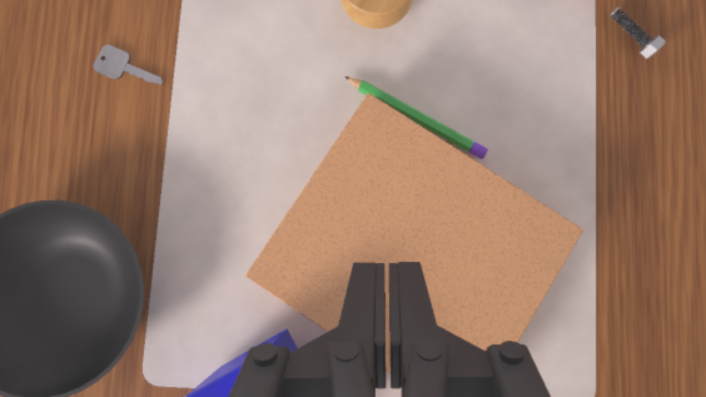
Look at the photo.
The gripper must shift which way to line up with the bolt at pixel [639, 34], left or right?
Right
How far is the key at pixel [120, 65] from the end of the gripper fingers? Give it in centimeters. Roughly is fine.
39 centimeters
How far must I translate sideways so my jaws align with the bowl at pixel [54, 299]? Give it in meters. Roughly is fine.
0.25 meters to the left
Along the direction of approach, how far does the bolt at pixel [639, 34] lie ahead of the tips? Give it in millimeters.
342 millimeters
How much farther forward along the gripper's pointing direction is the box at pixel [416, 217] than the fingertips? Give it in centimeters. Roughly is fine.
23 centimeters
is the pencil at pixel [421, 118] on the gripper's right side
Yes
